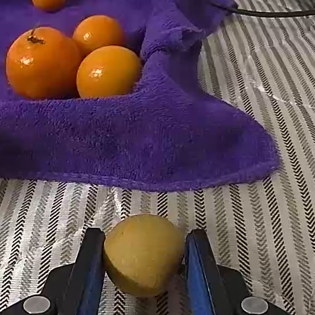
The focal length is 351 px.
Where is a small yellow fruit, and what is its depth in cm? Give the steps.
Location: (142, 254)
Endpoints: (104, 246), (180, 263)
Apparent size = sqrt((180 - 104)^2 + (263 - 246)^2) = 78 px
True size ≈ 2.5 cm
Depth = focal length * true size / apparent size = 351 * 2.5 / 78 = 11.2 cm
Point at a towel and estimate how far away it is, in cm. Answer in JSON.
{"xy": [49, 128], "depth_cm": 14.5}
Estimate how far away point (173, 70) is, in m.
0.156
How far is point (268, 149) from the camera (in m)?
0.156
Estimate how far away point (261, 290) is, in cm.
11.9
